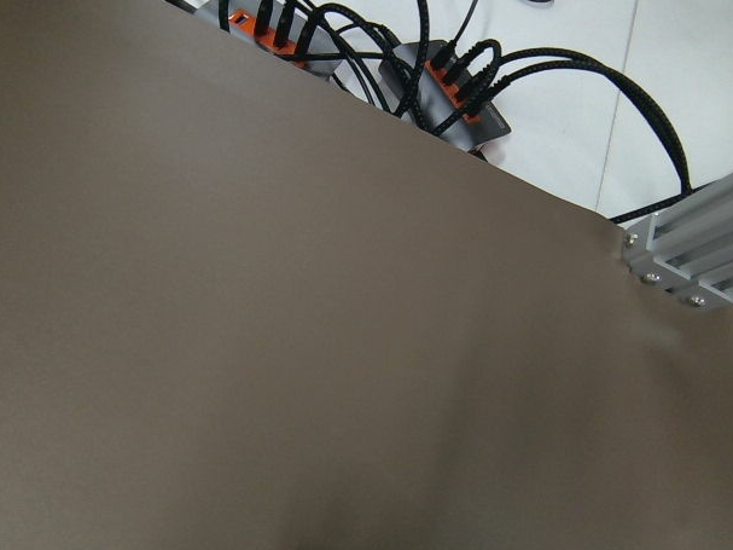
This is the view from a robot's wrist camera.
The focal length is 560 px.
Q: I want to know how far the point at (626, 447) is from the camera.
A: 12.0 inches.
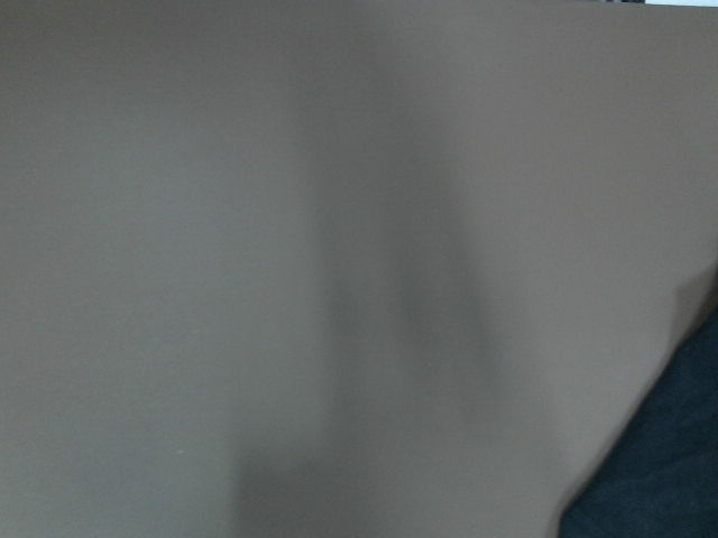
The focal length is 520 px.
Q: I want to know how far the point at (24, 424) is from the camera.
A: 10.6 inches.
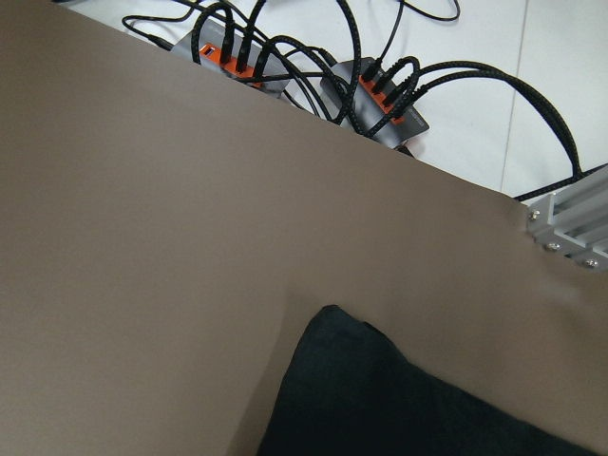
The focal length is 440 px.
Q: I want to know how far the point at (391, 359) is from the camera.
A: 10.7 inches.
